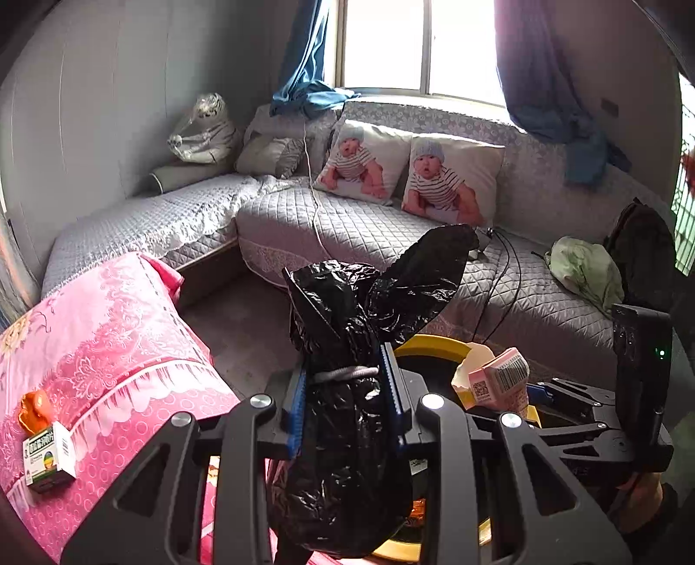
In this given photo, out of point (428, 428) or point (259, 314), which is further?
point (259, 314)

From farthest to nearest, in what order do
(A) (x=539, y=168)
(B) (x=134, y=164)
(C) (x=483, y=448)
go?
(B) (x=134, y=164) > (A) (x=539, y=168) > (C) (x=483, y=448)

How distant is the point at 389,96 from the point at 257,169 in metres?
0.960

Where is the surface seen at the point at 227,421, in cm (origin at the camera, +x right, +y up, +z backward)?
(-3.5, -4.0, -6.4)

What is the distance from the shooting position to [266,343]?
979mm

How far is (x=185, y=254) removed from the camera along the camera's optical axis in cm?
89.4

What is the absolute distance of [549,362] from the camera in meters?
0.522

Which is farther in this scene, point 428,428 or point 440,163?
point 440,163

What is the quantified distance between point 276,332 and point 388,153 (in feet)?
2.895

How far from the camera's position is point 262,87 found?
1716 mm

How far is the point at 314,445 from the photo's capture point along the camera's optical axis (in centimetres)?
8.4

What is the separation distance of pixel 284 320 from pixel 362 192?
62.3cm

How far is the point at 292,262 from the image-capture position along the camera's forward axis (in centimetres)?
91.0

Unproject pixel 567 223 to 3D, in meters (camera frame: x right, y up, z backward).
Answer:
(0.905, 0.243, -0.806)

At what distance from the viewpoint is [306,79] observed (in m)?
1.373

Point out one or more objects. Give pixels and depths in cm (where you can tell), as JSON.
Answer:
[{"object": "pink carton", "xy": [495, 378], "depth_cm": 15.0}, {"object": "yellow-rimmed bin", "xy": [434, 341], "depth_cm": 32.2}, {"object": "pink tabletop", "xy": [108, 348]}]

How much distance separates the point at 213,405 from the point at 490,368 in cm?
25.8

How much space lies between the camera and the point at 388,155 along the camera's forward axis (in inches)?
41.23
